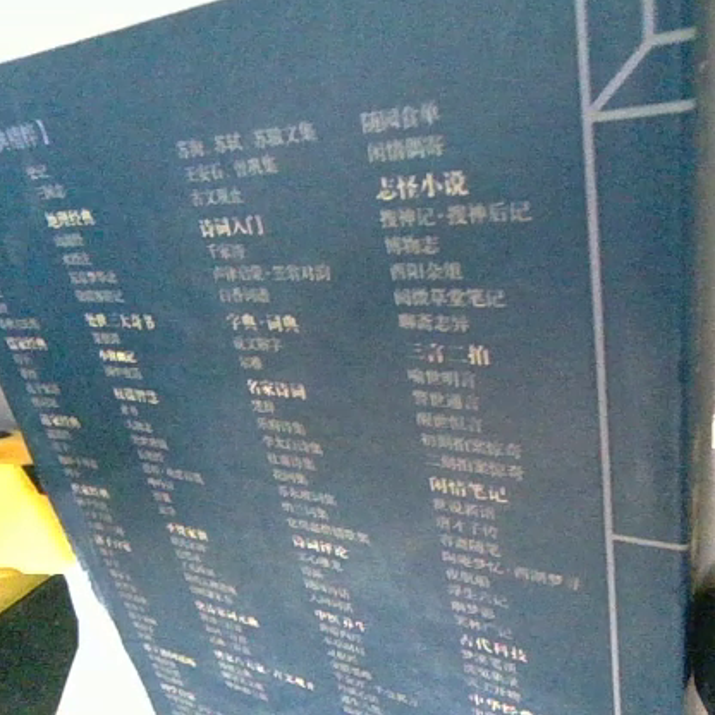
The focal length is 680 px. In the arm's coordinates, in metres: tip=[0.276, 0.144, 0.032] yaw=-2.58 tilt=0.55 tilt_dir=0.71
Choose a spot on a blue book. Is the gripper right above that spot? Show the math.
Blue book: at (346, 403)
Going straight down, the gripper lands at: (423, 557)
Gap right in the image ~ -0.012 m
Gap up in the image ~ 0.024 m
Image right, in the arm's axes = (cos(yaw), sin(yaw)) = (cos(-2.58), sin(-2.58)) = (-0.846, -0.533)
Image up, in the arm's axes = (-sin(yaw), cos(yaw)) = (0.533, -0.846)
Move = gap right * image right + gap up * image up = -0.012 * (-0.846, -0.533) + 0.024 * (0.533, -0.846) = (0.023, -0.014) m
New position = tip + move = (0.276, 0.144) + (0.023, -0.014) = (0.299, 0.130) m
Length of the move = sqrt(0.023**2 + (-0.014)**2) = 0.027 m
Lined up (within 0.02 m)? 0.027 >= 0.02, so no
